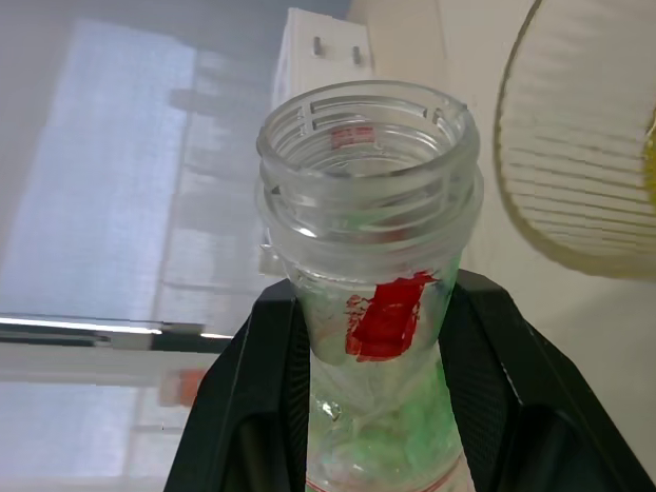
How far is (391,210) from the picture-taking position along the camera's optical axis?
0.059 metres

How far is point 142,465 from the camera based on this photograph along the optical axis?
583 mm

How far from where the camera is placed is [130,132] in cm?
78.2

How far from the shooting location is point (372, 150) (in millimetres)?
82

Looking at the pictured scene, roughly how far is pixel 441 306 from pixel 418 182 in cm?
2.6

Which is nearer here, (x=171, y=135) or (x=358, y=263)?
(x=358, y=263)

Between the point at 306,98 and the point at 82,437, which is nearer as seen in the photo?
the point at 306,98

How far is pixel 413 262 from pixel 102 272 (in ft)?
2.435

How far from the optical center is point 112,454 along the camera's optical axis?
58.3 cm

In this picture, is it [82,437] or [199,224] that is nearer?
[82,437]

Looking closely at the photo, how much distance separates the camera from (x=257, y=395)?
0.195 ft

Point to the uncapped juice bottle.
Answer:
(369, 233)

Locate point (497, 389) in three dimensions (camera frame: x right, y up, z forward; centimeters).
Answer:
(2.5, -2.1, 6.1)

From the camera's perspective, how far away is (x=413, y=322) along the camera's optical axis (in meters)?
0.071

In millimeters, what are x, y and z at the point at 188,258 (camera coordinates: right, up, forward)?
(-243, -22, 730)

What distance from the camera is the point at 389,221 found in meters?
0.060

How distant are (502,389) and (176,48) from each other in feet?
3.204

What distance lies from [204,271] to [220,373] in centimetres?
69.3
